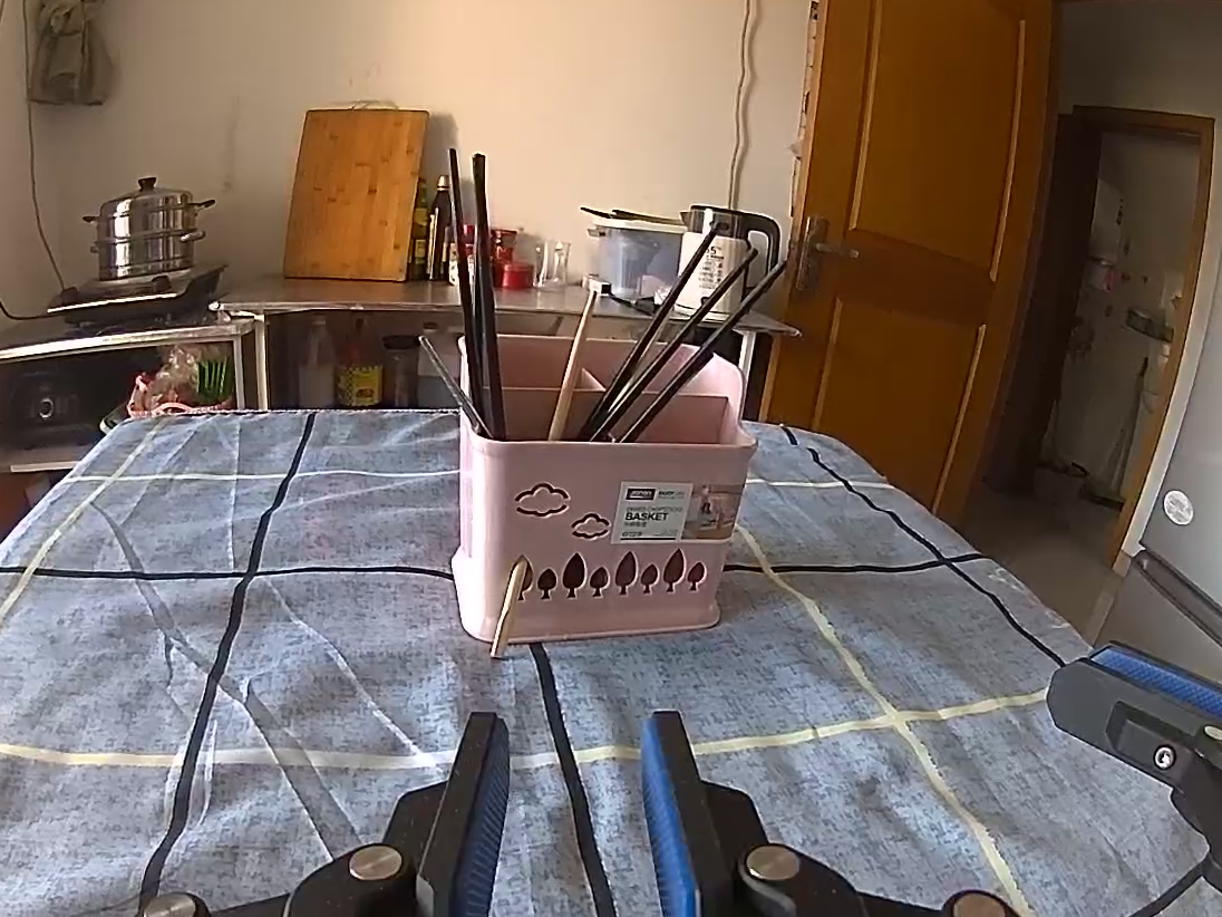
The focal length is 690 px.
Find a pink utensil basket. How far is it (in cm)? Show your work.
Position in the image: (622, 531)
Opposite edges: (461, 485), (739, 501)
Size in pixels = √((739 - 461)² + (501 - 485)²) = 278 px
Actual size ≈ 14.5 cm
Distance = focal length · actual size / size in pixels = 690 · 14.5 / 278 = 36.0 cm
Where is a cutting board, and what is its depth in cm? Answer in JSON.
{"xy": [356, 173], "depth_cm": 140.5}
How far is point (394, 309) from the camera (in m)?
1.216
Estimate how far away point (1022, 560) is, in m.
2.252
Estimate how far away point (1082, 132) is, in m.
2.105
